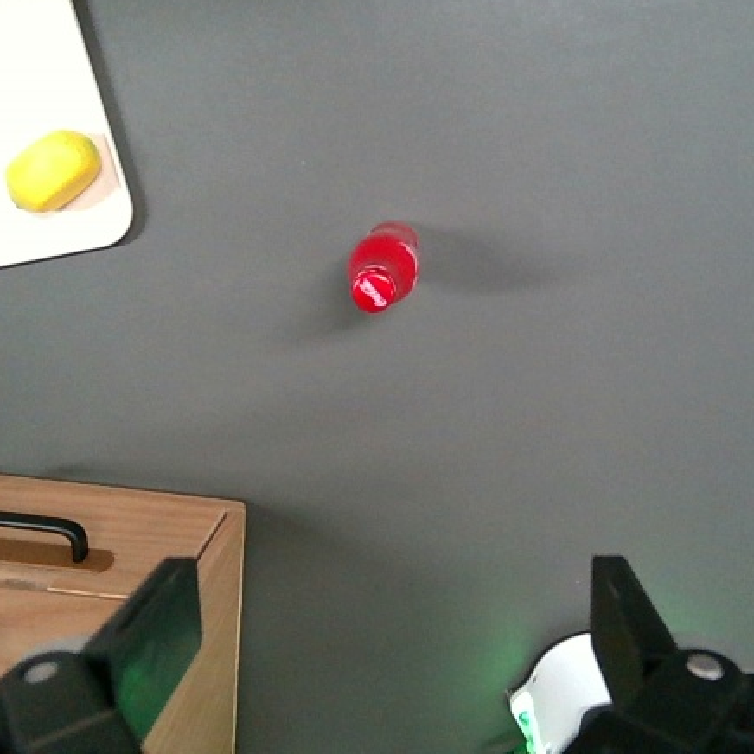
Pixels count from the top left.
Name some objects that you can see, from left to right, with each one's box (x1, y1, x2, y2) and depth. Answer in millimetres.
1. yellow lemon: [7, 130, 100, 213]; 532 mm
2. red bottle: [348, 221, 419, 313]; 439 mm

